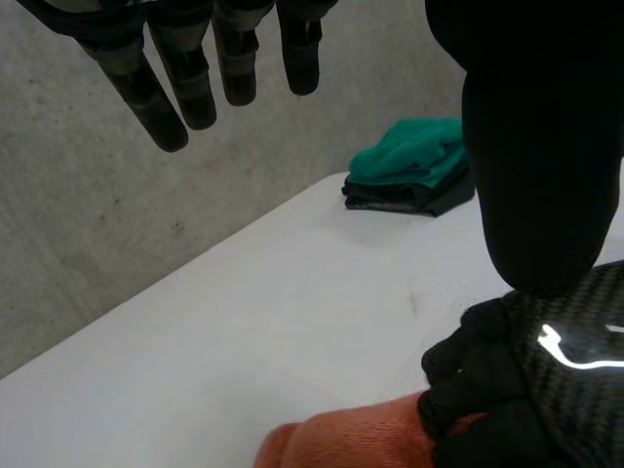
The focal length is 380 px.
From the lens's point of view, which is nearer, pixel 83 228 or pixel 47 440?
pixel 47 440

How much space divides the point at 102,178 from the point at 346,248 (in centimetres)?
44.2

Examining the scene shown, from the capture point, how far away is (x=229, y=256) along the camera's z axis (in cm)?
72.9

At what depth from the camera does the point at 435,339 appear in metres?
0.364

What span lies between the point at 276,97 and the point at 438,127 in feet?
1.387

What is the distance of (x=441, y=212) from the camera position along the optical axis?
23.33 inches

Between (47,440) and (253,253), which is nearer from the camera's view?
(47,440)

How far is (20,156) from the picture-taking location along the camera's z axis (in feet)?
1.924

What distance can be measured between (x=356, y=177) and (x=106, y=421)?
534 millimetres

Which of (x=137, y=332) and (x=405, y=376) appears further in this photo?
(x=137, y=332)

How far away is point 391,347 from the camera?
0.374 metres

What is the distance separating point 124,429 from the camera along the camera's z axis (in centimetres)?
39.0

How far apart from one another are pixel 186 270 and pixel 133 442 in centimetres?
40.1

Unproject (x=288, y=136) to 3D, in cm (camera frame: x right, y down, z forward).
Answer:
(-6.0, -24.4, 93.2)

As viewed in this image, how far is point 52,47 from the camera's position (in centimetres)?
59.9

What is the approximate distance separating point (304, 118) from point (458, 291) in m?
0.676

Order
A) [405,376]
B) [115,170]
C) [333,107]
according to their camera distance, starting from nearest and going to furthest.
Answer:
[405,376], [115,170], [333,107]

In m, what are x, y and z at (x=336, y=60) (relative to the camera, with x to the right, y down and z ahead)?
(0.064, -0.472, 1.019)

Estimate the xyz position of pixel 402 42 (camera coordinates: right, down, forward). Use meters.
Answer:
(0.281, -0.615, 1.199)

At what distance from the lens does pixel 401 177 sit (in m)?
0.629

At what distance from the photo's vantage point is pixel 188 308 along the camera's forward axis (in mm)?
589

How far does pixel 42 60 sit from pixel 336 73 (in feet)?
2.202

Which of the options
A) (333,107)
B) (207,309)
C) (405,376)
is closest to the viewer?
(405,376)
